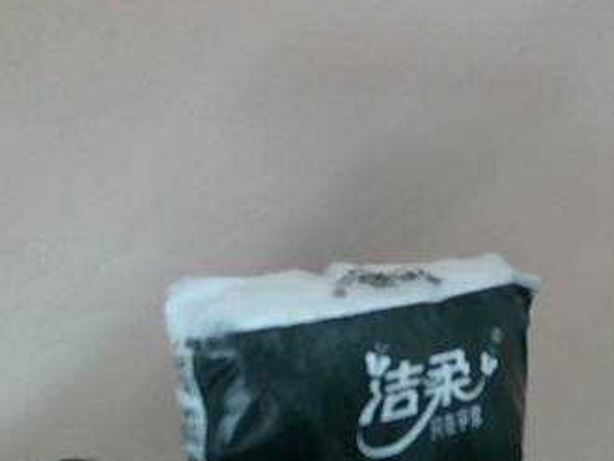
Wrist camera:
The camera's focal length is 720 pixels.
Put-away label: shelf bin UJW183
Which is nearer in depth, point <38, 381> or the black packet at <353, 432>?
the black packet at <353, 432>
For this image, is point <195, 211> less than 80 cm away from the camera?
yep
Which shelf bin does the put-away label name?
Bin UJW183
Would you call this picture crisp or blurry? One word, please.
Blurry
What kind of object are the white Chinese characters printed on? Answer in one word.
Packet
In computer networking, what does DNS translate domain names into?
IP addresses
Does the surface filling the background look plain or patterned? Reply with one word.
Plain
Looking at this photo, is point <572, 114> or point <84, 430> farther from where the picture was taken?
point <84, 430>
